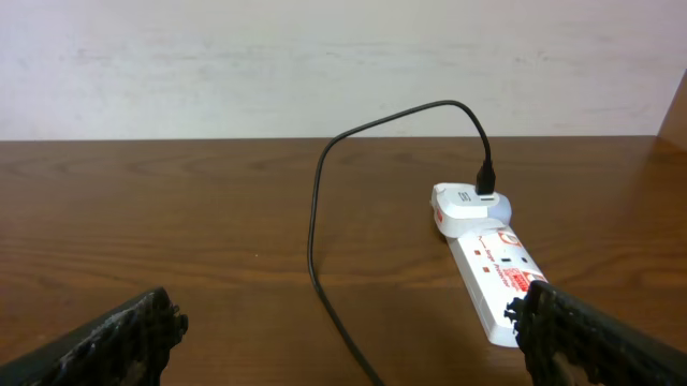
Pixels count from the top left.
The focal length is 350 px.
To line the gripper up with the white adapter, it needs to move 135 mm right.
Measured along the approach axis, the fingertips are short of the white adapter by 172 mm.
